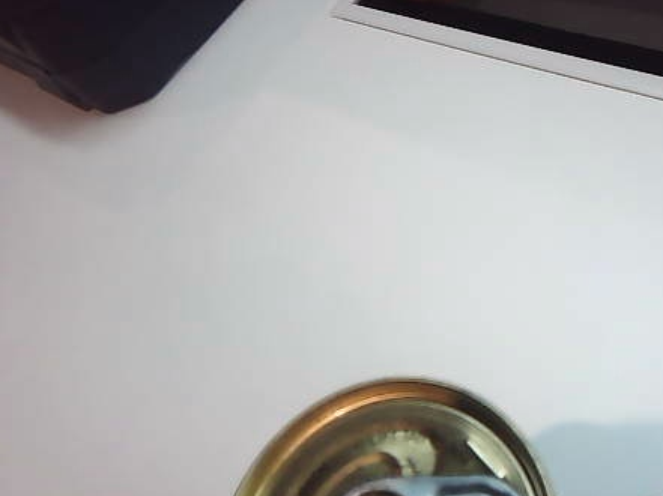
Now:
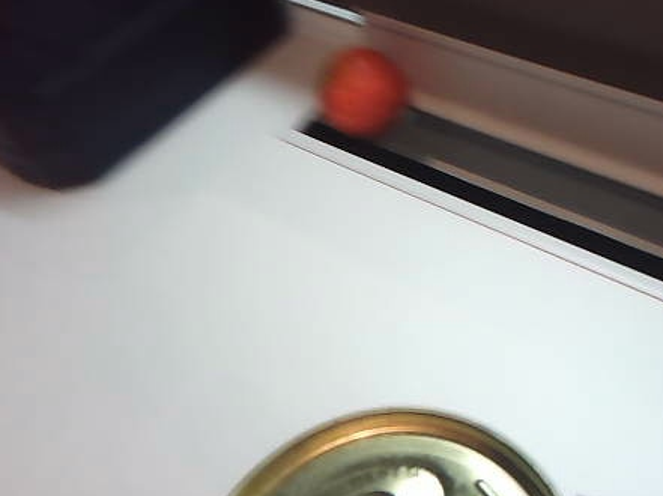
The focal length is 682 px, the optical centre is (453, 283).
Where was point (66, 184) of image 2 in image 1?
[120, 104]
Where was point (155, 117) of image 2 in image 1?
[196, 13]
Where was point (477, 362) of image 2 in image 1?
[587, 251]
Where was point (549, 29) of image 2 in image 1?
out of view
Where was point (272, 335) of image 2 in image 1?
[339, 243]
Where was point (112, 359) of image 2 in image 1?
[172, 287]
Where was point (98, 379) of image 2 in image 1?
[160, 309]
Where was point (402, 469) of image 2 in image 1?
moved
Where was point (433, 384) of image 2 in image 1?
[532, 282]
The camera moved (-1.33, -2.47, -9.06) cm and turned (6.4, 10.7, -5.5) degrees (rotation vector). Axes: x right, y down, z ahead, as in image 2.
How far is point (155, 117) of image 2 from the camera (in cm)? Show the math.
Match in image 1: (196, 13)
Lens distortion: small
Corrected for the turn = (196, 13) rotated by (-6.4, -10.7, 5.5) degrees = (78, 48)
Shift in x = 78 - 155 = -77 px
Pixels from centre = 78 - 453 = -375 px
Depth = (focal length * move right - pixels from centre * move ahead) / shift = (682 * (-1.33) - (-375) * (-9.06)) / (-77) = (-907.06 - 3397.5) / (-77) = -4304.56 / (-77) = 55.9 cm
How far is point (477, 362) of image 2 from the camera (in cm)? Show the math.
Match in image 1: (587, 251)
Lens distortion: small
Corrected for the turn = (587, 251) rotated by (-6.4, -10.7, 5.5) degrees = (457, 334)
Shift in y = 334 - 362 = -28 px
Pixels from centre = 334 - 283 = 51 px
Depth = (focal length * move down - pixels from centre * move ahead) / shift = (682 * (-2.47) - 51 * (-9.06)) / (-28) = (-1684.54 - (-462.06)) / (-28) = -1222.48 / (-28) = 43.7 cm
